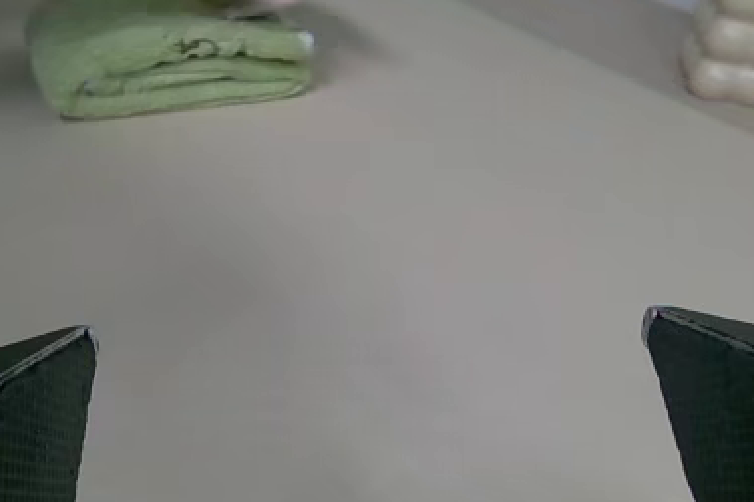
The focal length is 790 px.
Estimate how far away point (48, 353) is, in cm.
8.6
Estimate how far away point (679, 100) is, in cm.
54.3
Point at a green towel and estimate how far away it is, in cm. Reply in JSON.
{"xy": [132, 44], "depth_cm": 45.2}
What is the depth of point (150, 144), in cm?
43.6
